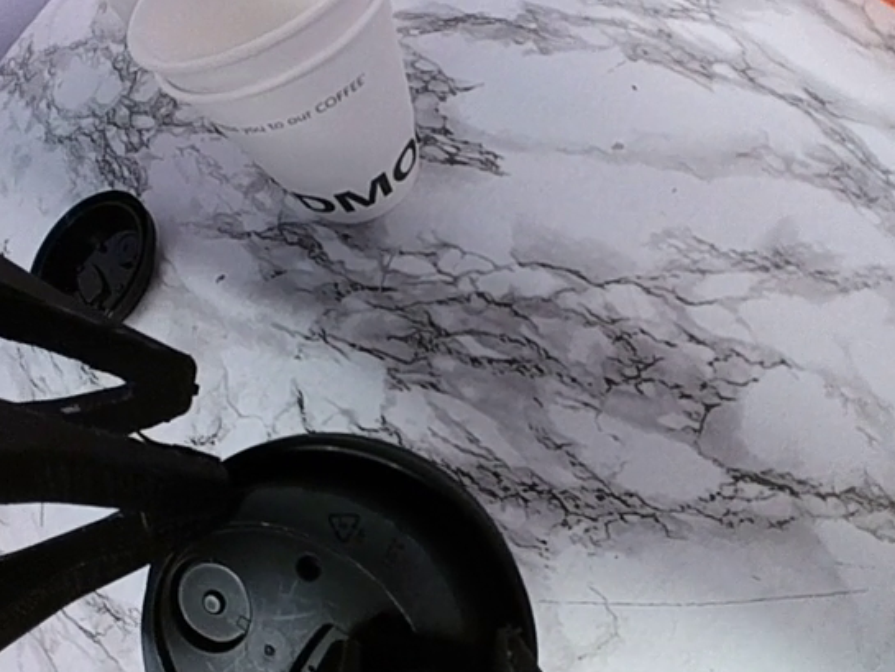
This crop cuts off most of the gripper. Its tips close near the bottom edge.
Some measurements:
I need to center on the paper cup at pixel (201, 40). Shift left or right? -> left
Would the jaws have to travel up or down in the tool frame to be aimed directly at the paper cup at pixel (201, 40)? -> up
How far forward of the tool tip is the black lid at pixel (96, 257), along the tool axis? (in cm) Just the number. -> 22.9
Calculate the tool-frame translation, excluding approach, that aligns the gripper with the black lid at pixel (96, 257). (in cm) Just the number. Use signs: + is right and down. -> (-18.8, -2.4)
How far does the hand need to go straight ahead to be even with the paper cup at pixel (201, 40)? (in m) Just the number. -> 0.106
